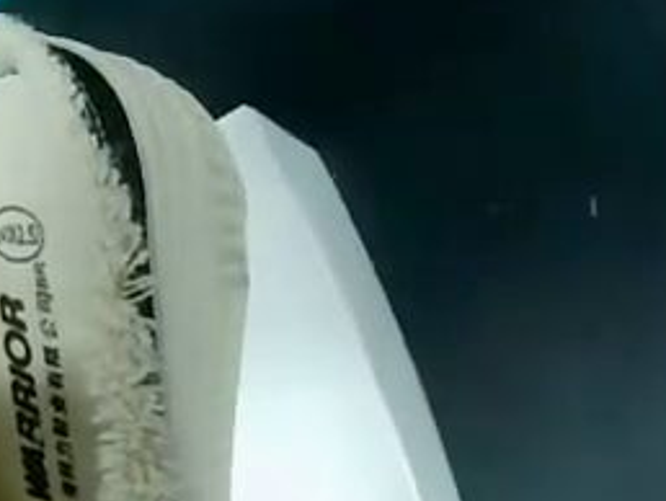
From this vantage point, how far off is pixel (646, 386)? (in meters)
0.362
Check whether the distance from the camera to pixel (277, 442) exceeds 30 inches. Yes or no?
no
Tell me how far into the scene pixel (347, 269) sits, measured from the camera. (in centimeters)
31.4
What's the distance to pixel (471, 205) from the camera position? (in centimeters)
40.0
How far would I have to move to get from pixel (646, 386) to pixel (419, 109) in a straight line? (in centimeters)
26.8
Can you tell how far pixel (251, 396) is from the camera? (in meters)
0.430
